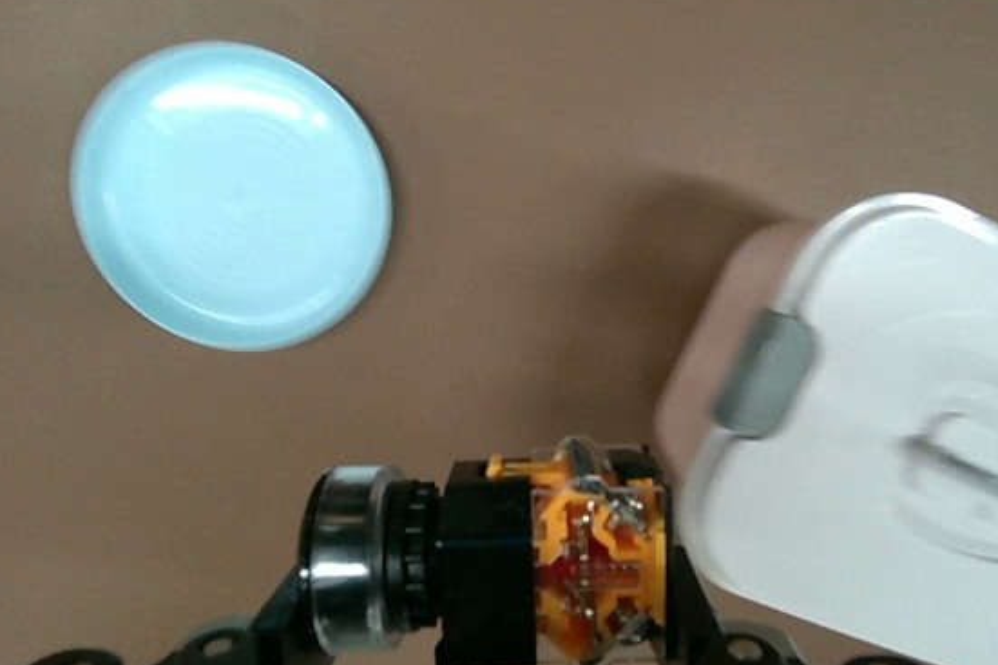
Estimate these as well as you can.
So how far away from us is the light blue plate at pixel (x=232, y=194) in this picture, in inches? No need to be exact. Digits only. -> 17
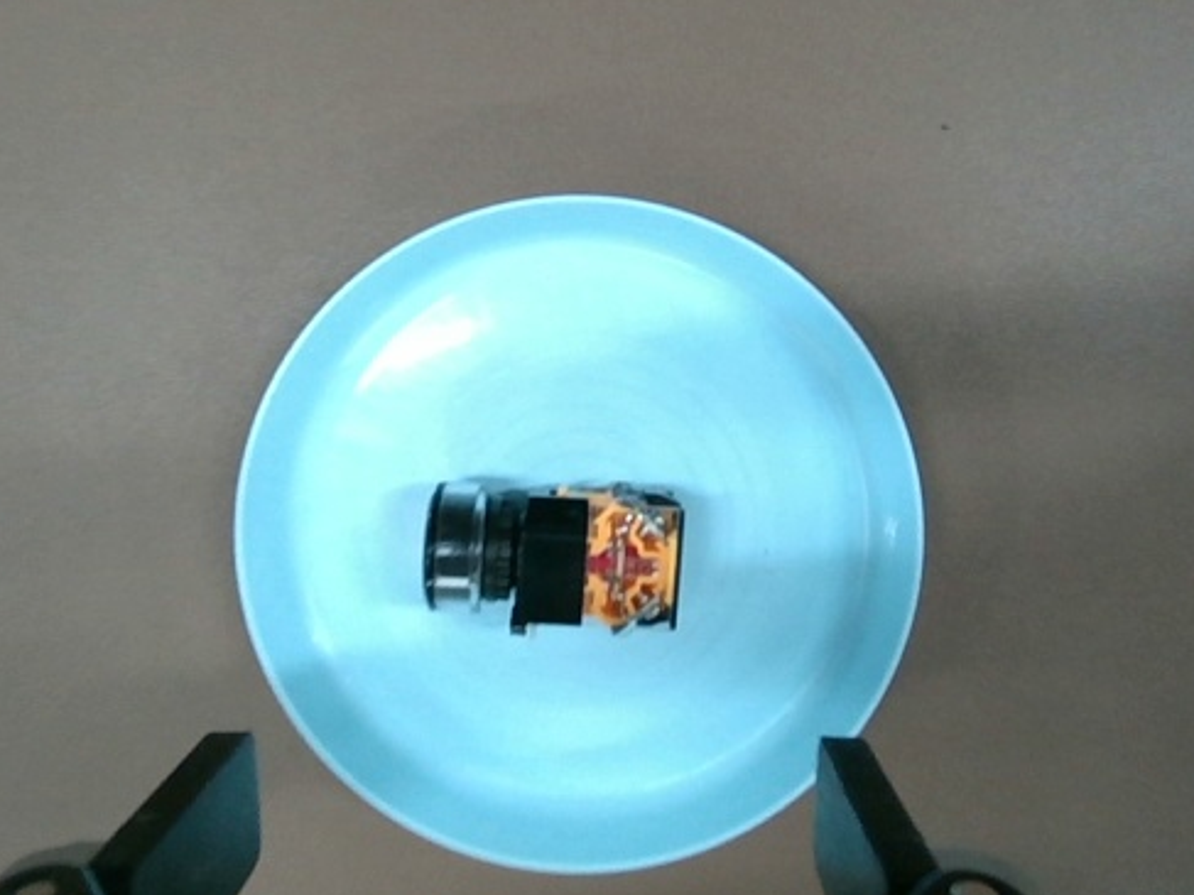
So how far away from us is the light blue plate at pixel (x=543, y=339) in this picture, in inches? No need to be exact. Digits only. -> 10
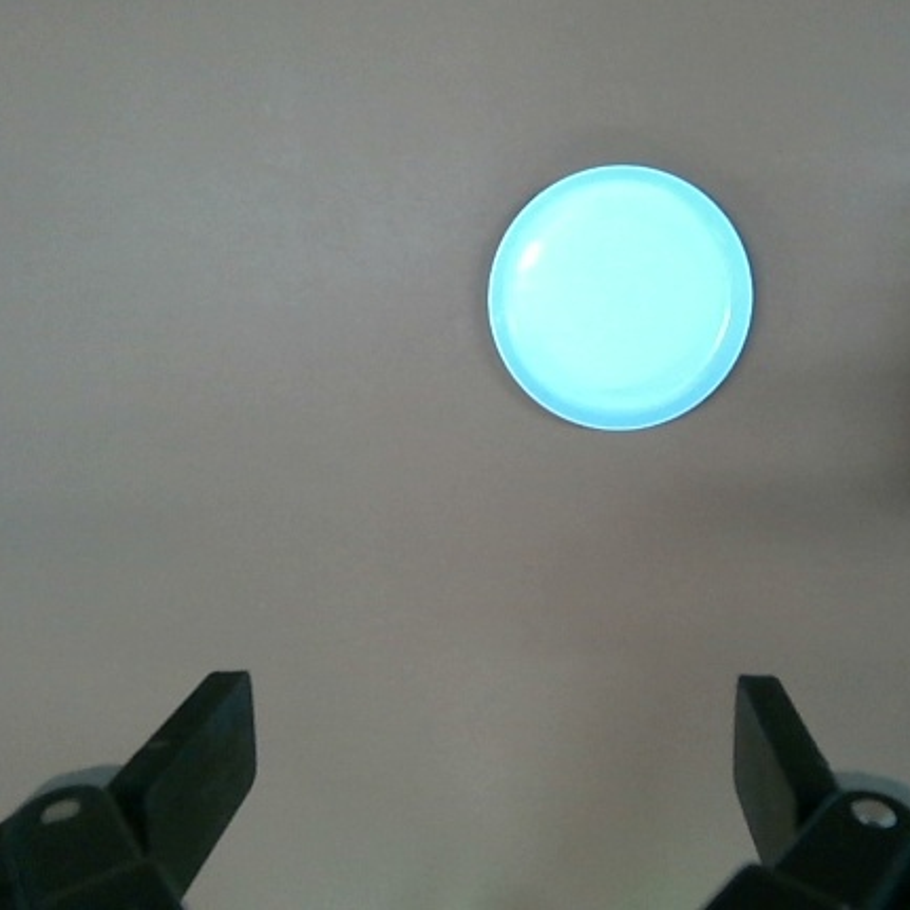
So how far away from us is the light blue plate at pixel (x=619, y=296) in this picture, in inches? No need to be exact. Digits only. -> 23
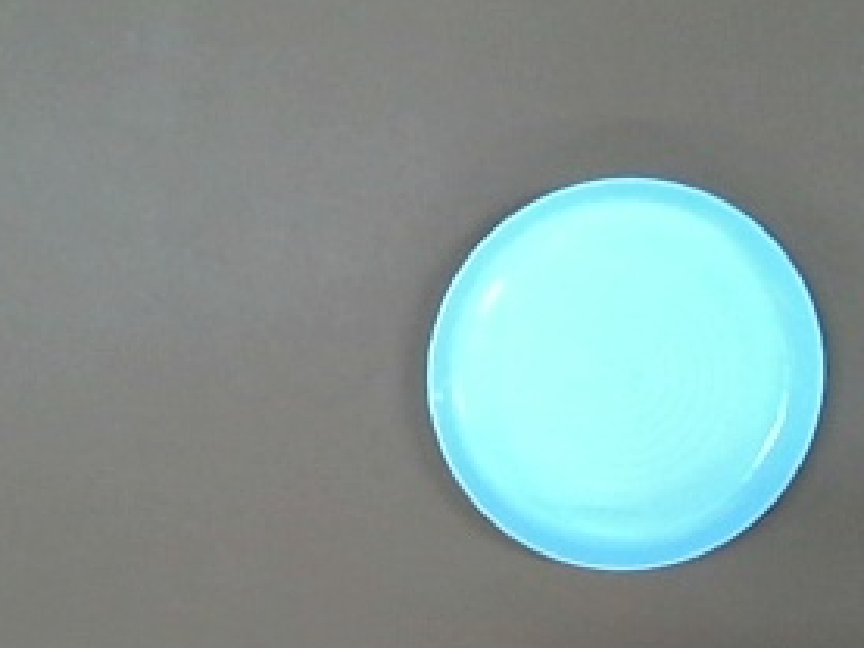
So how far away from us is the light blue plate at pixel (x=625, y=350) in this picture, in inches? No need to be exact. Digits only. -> 23
